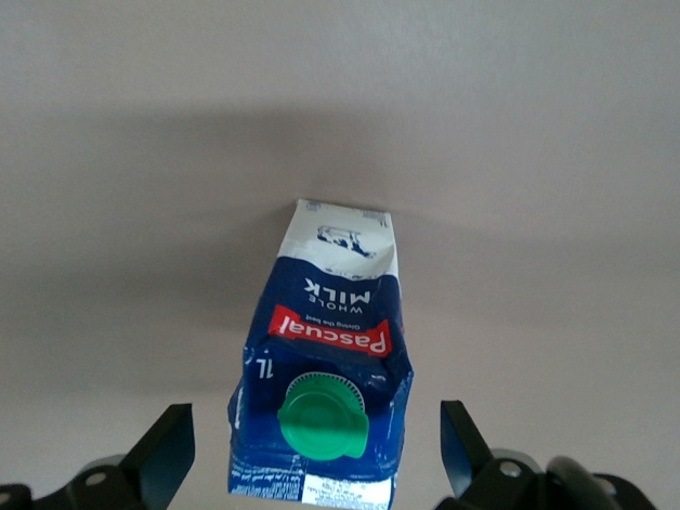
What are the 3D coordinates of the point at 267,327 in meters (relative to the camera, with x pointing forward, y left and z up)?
(0.175, 0.030, -0.030)

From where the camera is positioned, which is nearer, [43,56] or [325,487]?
[325,487]

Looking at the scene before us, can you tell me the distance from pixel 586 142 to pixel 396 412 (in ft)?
0.85

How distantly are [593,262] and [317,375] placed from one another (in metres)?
0.29

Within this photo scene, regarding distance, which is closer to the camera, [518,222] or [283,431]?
[283,431]

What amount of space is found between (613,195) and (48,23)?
1.385ft

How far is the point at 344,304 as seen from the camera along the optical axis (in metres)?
0.20

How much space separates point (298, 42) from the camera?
0.28 meters

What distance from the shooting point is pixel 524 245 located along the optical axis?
0.34m

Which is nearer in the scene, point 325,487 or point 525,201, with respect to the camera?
point 325,487

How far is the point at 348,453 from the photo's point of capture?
16.3 cm

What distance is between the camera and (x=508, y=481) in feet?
0.32

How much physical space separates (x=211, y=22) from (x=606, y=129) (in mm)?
289

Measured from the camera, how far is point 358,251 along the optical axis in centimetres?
25.6

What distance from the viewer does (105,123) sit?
302mm

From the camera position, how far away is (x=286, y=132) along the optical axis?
30.4cm

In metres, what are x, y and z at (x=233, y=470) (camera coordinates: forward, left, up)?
(0.171, 0.044, -0.088)

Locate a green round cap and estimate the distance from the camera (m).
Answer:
[323,420], 0.160 m

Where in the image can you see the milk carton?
[326, 368]
